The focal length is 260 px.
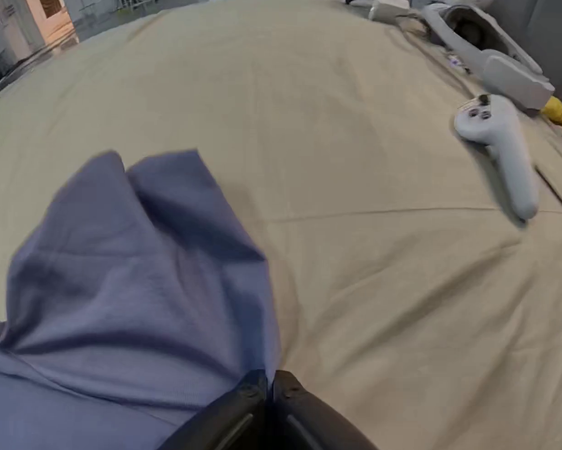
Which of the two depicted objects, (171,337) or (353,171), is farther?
(353,171)

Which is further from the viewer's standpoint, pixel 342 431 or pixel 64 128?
pixel 64 128

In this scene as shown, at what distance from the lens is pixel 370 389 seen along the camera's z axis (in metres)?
0.10

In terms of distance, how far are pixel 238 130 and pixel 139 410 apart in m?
0.20

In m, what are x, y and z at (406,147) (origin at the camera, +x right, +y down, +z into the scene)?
(0.101, -0.065, 0.190)

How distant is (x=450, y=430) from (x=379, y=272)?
0.328 ft

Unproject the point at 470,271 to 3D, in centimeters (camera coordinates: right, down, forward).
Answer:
(12.1, 2.5, 13.5)

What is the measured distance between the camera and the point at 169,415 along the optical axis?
0.303 ft

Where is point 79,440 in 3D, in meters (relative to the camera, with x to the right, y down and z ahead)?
(-0.112, 0.113, 0.077)

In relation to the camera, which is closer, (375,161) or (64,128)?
(375,161)

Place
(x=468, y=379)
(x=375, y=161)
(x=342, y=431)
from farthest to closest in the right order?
(x=375, y=161)
(x=468, y=379)
(x=342, y=431)

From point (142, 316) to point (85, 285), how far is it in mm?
50

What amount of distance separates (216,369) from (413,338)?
101 millimetres

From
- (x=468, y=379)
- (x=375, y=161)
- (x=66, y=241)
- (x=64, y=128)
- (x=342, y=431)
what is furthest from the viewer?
(x=64, y=128)

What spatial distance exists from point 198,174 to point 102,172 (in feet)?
0.23

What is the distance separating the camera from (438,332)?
11.7cm

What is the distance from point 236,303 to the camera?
0.388ft

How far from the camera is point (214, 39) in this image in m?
0.33

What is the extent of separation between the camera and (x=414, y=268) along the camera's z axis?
0.448 feet

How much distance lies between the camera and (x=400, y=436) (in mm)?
89

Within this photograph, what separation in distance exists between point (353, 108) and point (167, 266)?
19.8 cm

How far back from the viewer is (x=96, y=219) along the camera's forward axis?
5.29 inches

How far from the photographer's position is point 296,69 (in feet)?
0.83
